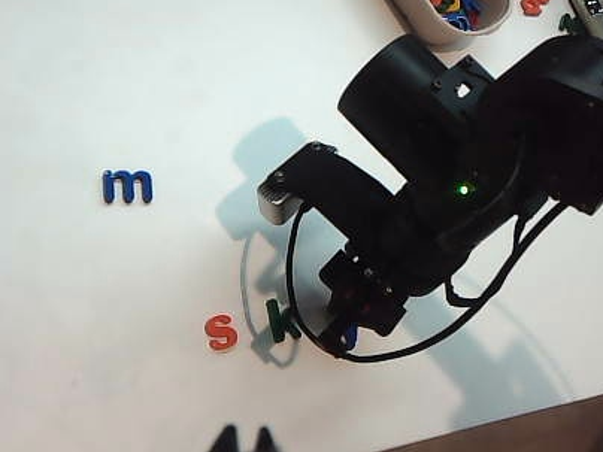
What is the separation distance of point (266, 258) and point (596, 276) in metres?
0.336

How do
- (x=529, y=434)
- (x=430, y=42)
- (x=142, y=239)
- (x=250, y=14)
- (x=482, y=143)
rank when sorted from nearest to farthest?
(x=482, y=143) → (x=142, y=239) → (x=250, y=14) → (x=430, y=42) → (x=529, y=434)

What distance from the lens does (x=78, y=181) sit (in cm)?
47.7

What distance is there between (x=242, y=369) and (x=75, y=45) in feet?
0.888

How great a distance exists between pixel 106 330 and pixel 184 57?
225mm

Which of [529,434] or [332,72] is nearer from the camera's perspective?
[332,72]

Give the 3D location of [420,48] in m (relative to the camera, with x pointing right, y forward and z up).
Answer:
(0.064, 0.361, 0.096)

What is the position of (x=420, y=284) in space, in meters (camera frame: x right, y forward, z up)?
(0.073, 0.421, -0.036)

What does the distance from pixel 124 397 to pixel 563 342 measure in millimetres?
381

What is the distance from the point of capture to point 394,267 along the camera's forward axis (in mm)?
417

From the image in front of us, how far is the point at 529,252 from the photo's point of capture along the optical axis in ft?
2.049

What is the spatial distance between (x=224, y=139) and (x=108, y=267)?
13.7cm

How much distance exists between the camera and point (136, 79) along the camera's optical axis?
1.702 ft

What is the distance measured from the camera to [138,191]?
19.35 inches

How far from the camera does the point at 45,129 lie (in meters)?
0.478

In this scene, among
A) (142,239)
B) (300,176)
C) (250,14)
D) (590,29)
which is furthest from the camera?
(590,29)

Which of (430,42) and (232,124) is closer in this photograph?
(232,124)

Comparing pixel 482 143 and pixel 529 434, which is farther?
pixel 529 434

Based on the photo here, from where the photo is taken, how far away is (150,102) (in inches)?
20.38

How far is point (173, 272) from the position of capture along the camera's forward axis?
0.485m

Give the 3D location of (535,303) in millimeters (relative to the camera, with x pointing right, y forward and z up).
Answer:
(208, 608, -69)

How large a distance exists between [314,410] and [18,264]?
225mm

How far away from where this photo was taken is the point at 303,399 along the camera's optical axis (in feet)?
1.619
